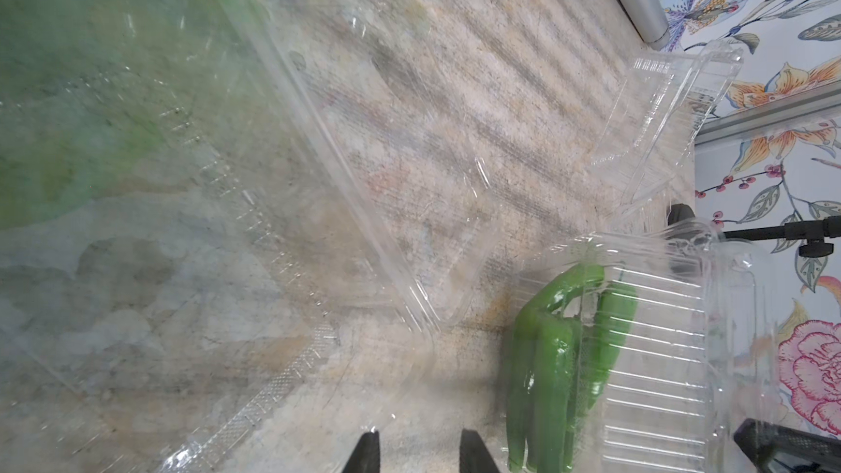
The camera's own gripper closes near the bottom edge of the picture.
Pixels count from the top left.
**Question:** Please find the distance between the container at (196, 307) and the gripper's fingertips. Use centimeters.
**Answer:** 10.8 cm

